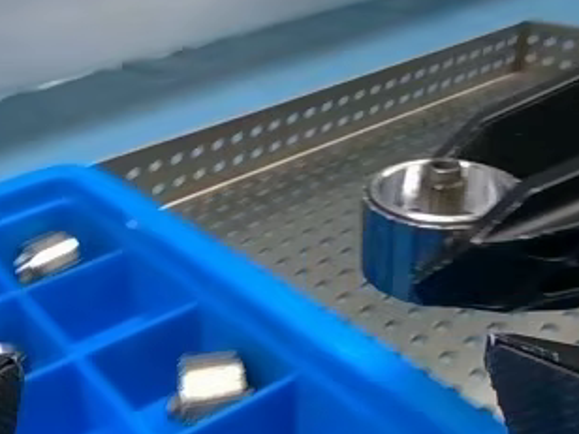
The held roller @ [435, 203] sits 6.2 inches from the camera.
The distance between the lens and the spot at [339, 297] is 13.4 inches.
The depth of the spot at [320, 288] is 13.7 inches.
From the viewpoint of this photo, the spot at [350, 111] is 20.4 inches away.
